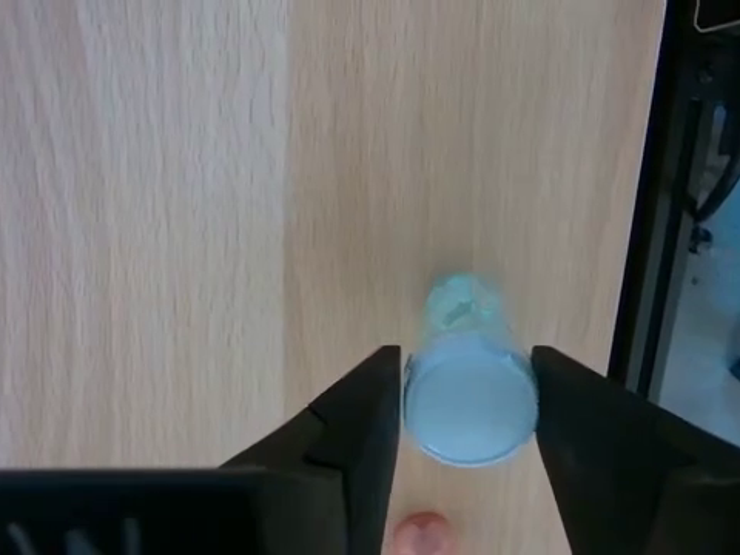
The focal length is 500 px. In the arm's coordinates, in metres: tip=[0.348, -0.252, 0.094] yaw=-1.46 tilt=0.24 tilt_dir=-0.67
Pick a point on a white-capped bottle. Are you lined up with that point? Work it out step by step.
White-capped bottle: at (467, 404)
Where the gripper would land: (466, 368)
Error right in the picture: about -0.003 m
Error up in the picture: about -0.002 m
Picture right, in the arm's axes = (cos(yaw), sin(yaw)) = (cos(-1.46), sin(-1.46)) = (0.111, -0.994)
Picture up, in the arm's axes = (-sin(yaw), cos(yaw)) = (0.994, 0.111)
Move = error right * picture right + error up * picture up = -0.003 * (0.111, -0.994) + (-0.002) * (0.994, 0.111) = (-0.002, 0.003) m
New position = tip + move = (0.348, -0.252) + (-0.002, 0.003) = (0.346, -0.249) m
Length of the move = sqrt((-0.002)^2 + 0.003^2) = 0.004 m
Lined up (within 0.02 m)? 0.004 < 0.02, so yes
